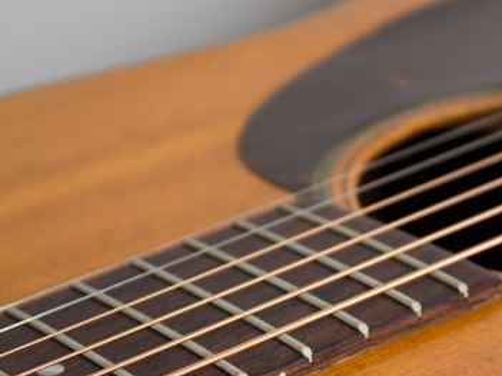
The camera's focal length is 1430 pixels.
(1) Please report the distance between the lens and the fret wire @ (331, 265). A rough figure will do.
Solution: ~32 centimeters
